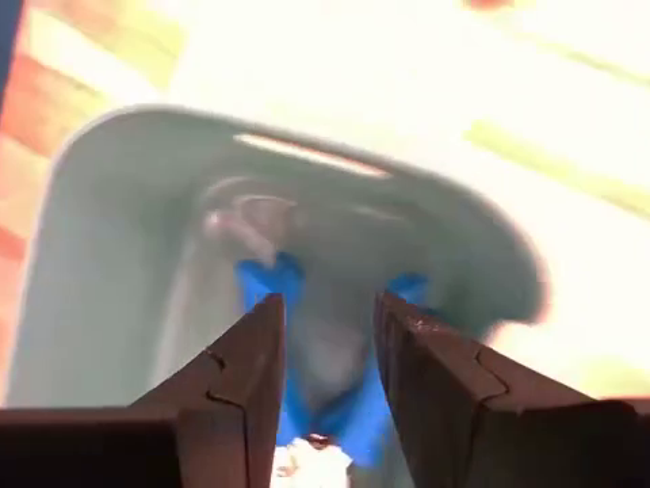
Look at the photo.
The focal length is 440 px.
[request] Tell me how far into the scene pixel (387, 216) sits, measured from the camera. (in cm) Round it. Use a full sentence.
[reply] Relative to the camera, pixel (387, 216) sits at a depth of 19 centimeters.
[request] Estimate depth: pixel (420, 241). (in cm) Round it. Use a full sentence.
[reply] Looking through the camera, pixel (420, 241) is about 19 centimeters away.
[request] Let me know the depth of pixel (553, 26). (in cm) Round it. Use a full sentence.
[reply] The range from the camera to pixel (553, 26) is 17 centimeters.
